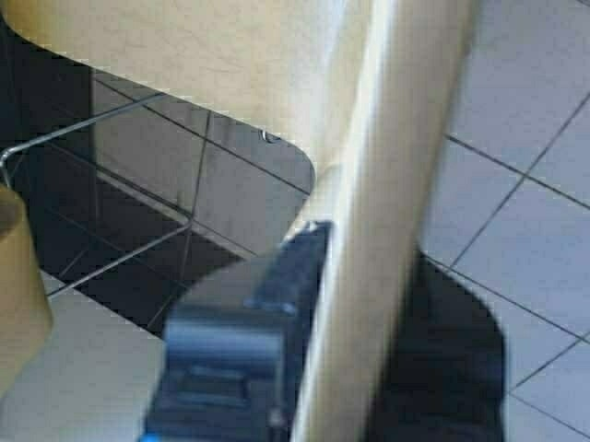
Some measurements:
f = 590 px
The spot at pixel [249, 179] sits 1.17 metres from the camera.
Of the spot at pixel [56, 168] and the spot at pixel [431, 231], the camera is farther from the spot at pixel [56, 168].
The spot at pixel [194, 234] and the spot at pixel [488, 199] differ in depth, and the closer of them is the spot at pixel [488, 199].
